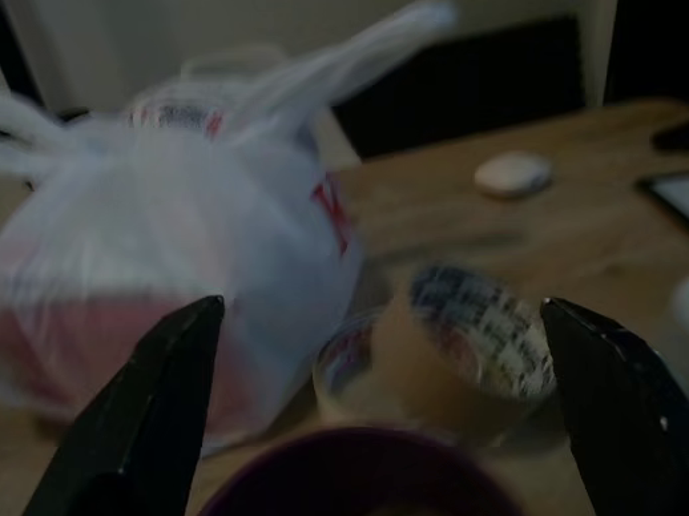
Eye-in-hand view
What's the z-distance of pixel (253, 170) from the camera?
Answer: ~27.8cm
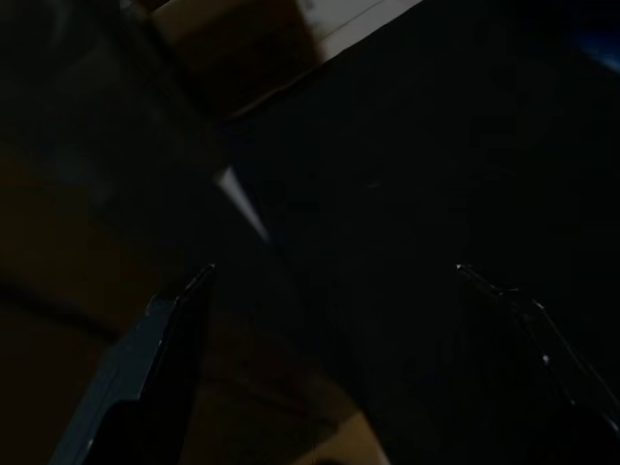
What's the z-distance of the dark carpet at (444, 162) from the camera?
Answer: ~85.9cm
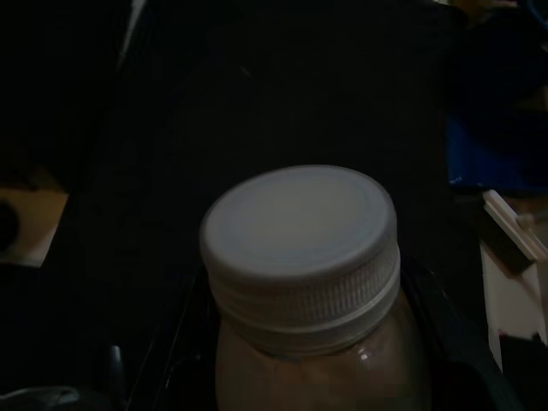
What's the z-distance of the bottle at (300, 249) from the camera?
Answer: ~5.9cm
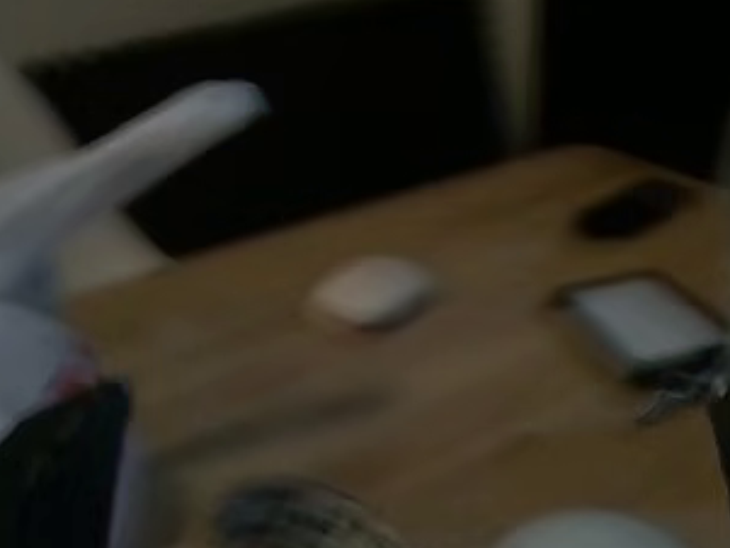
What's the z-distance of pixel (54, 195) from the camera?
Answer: ~34.7cm
